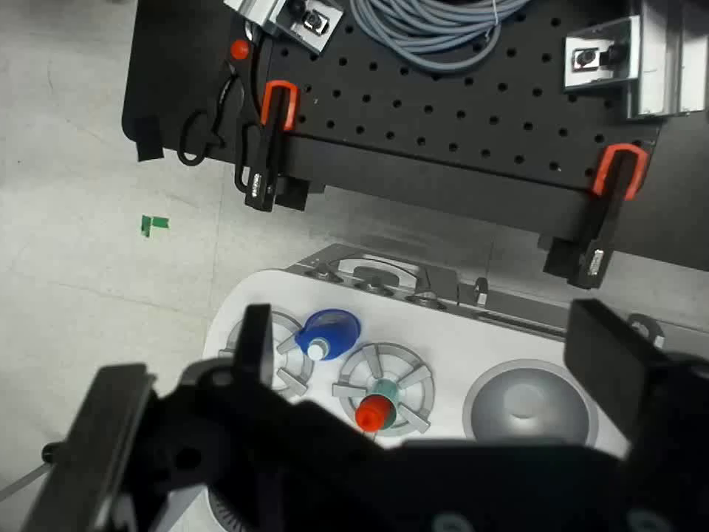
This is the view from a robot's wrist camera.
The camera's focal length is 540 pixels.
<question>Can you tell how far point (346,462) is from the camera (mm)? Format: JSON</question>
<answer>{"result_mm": 84}</answer>
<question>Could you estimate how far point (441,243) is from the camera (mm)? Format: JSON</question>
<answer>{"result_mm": 1313}</answer>
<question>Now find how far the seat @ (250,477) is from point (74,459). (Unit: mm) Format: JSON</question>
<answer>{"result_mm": null}</answer>
